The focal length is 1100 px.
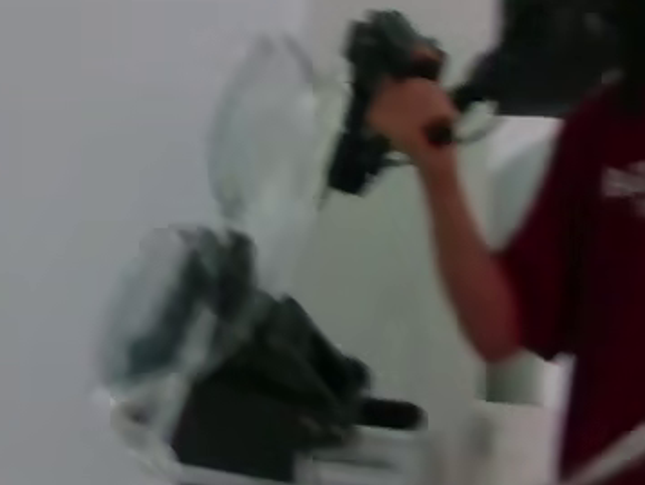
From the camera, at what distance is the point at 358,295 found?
5.465 feet

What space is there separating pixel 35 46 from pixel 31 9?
2.7 cm

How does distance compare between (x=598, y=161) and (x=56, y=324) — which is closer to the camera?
(x=56, y=324)

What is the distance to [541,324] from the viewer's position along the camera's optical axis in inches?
45.77

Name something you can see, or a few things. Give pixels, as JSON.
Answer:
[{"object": "clear glasses", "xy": [232, 207]}]

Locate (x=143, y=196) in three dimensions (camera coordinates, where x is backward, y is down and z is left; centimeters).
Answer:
(-75.2, -3.2, 12.3)

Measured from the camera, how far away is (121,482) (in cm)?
73.1

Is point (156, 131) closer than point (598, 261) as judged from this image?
Yes

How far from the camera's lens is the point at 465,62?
1.70 meters

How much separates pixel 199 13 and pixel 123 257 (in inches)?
7.14

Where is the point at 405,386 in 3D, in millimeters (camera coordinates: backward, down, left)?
(-1651, 212, -123)

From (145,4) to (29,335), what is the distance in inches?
9.57

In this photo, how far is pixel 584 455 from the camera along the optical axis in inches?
44.41

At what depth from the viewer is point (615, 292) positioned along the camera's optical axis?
3.568ft

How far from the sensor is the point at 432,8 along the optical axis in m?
1.72

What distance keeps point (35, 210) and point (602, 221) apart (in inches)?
23.54

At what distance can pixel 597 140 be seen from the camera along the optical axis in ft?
3.67

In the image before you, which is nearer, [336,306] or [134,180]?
[134,180]
